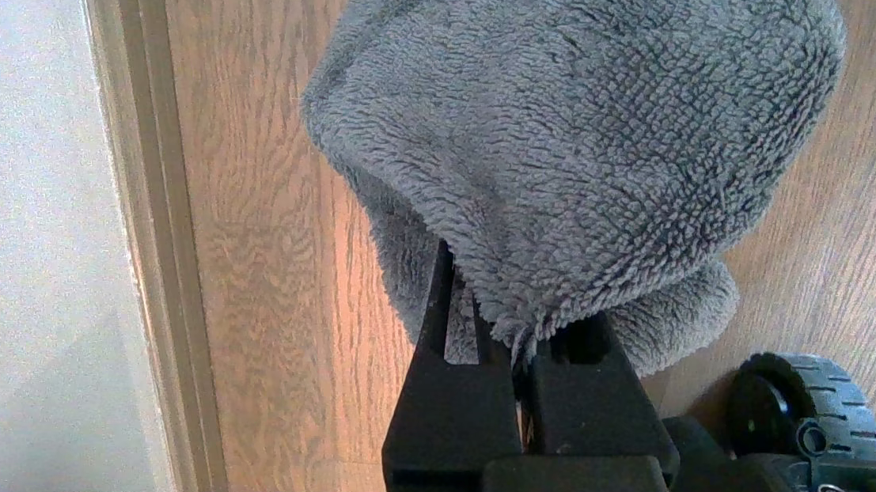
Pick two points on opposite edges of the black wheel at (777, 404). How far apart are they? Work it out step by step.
Real size ≈ 12.6 cm
Opposite edges: (727, 403), (868, 408)
Size in the image = √((868 - 727)² + (408 - 403)²) = 141 px
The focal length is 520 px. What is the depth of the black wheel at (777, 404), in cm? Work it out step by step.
Depth = focal length · real size / size in the image = 520 · 12.6 / 141 = 46.5 cm
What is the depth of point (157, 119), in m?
0.439
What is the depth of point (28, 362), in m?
0.380
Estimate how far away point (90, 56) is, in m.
0.377
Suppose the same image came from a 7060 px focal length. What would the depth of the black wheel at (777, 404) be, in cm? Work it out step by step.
Depth = focal length · real size / size in the image = 7060 · 12.6 / 141 = 630.9 cm
